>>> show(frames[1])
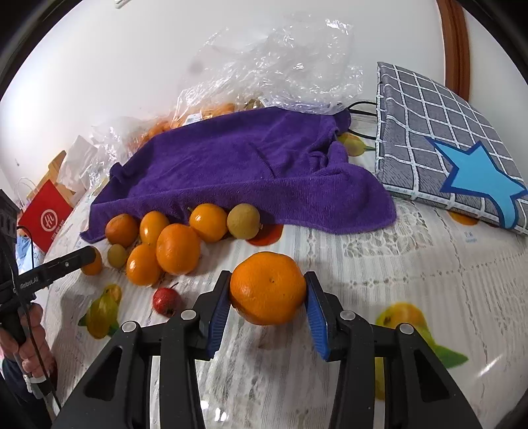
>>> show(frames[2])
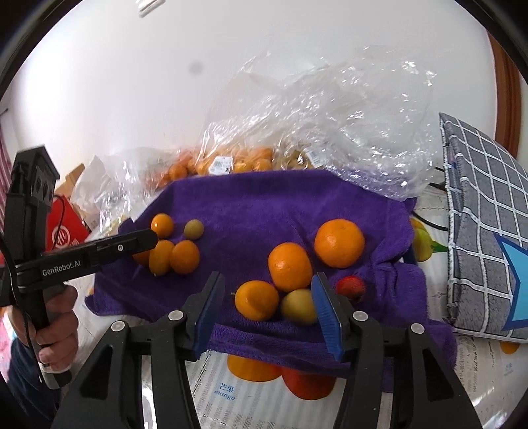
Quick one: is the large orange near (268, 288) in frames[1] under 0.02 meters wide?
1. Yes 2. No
2
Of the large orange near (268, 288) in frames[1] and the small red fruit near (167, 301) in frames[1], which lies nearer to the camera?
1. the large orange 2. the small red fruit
1
